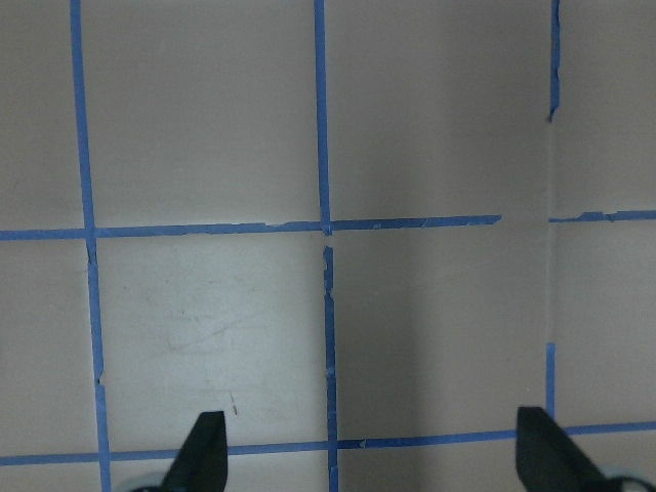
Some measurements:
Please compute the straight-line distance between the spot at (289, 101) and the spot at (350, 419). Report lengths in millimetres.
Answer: roughly 342 mm
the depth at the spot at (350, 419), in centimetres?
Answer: roughly 51.4 cm
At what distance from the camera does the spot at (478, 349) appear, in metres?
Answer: roughly 0.516 m
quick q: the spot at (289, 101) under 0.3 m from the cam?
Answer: no
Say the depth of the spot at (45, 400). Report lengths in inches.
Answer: roughly 19.4 in
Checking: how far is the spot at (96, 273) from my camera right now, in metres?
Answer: roughly 0.487 m
